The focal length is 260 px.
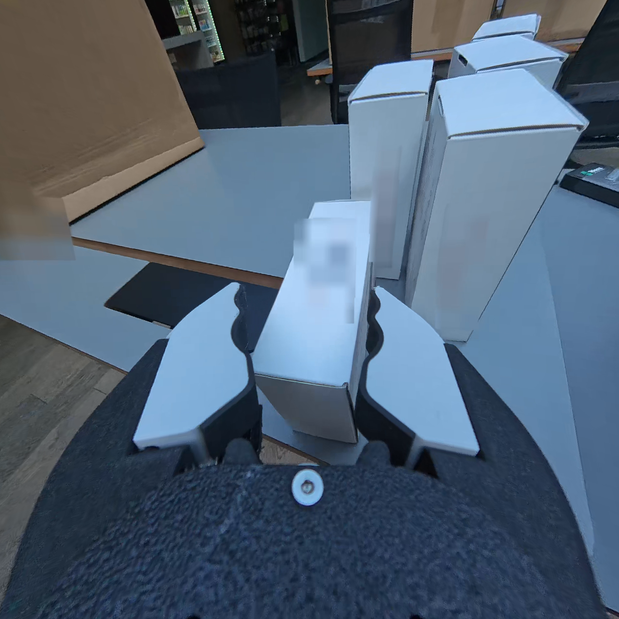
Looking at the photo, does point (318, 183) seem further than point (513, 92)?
Yes

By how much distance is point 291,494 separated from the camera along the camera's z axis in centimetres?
4.8

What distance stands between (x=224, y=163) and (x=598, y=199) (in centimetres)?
79.2

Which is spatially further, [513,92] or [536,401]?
[536,401]

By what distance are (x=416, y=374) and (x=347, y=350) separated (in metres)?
0.07

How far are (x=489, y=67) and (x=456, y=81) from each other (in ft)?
0.14

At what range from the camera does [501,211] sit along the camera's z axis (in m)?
0.15

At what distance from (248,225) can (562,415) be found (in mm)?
448

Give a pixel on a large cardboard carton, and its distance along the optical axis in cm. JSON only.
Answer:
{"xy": [83, 117], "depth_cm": 51.7}

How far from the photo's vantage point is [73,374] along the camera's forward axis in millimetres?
1409

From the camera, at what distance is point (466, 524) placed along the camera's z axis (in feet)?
0.15

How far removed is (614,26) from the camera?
1.07m

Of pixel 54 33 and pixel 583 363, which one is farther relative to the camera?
pixel 54 33

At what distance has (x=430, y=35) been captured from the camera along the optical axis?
1.66m

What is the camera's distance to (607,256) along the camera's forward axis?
415 millimetres

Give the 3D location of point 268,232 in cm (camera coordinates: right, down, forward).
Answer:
(-6.7, -12.4, 42.1)

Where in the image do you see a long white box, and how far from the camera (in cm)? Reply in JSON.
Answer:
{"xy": [311, 338], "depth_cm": 15.1}

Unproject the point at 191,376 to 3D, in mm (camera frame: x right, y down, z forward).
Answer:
(-34, 19, 75)

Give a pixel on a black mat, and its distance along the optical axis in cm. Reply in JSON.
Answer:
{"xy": [174, 294], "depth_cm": 36.0}

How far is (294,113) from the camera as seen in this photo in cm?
409.2
